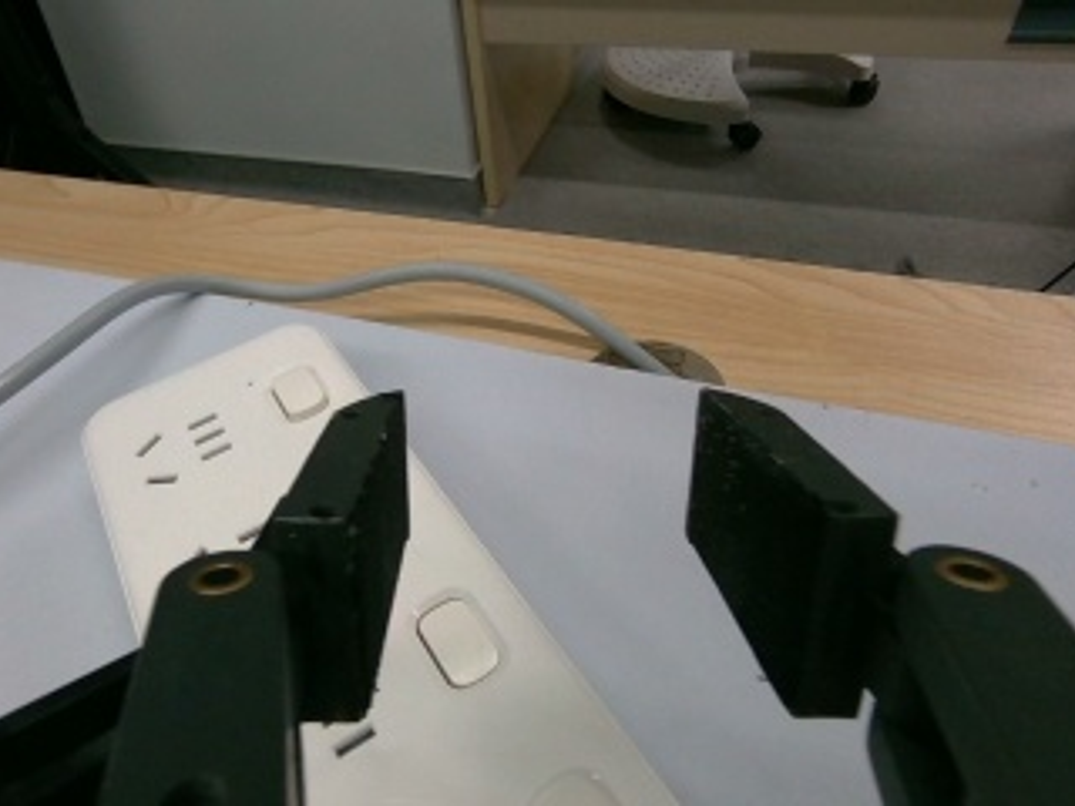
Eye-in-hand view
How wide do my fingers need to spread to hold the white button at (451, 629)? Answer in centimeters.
1.2 centimeters

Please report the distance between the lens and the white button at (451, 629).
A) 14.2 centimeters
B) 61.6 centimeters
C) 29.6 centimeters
A

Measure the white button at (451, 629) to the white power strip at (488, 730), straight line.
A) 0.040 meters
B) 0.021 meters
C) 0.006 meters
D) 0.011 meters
B

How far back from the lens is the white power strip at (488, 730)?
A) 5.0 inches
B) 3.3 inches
A

